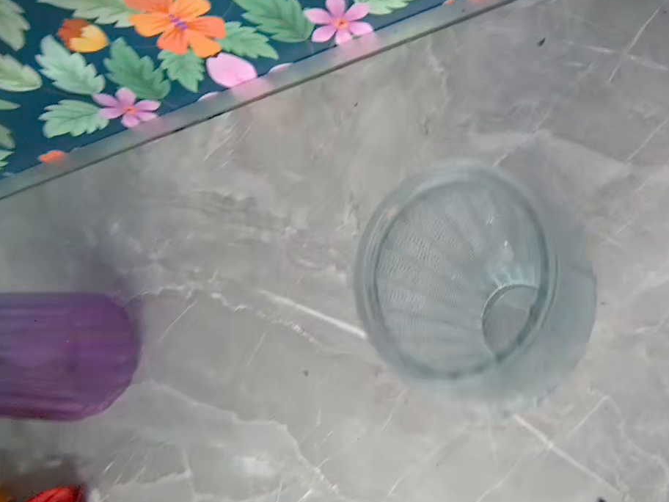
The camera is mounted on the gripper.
Measure the spot at pixel (251, 400) to the spot at pixel (111, 95), straight line. Use millimetres.
Approximately 324 millimetres.
I want the one farther from the camera, the spot at pixel (96, 287) or the spot at pixel (538, 478).
The spot at pixel (96, 287).
In this image, which is closer: the spot at pixel (387, 44) or the spot at pixel (619, 481)?
The spot at pixel (619, 481).
How much is the distance from the spot at pixel (619, 481) to the spot at pixel (96, 287) (millimetres)?
Approximately 498 millimetres.
Say the depth of the spot at pixel (251, 400). Use millimetres.
Approximately 434 millimetres.
Who is nearer to the camera, the spot at pixel (347, 236) or the spot at pixel (111, 95)?
The spot at pixel (347, 236).
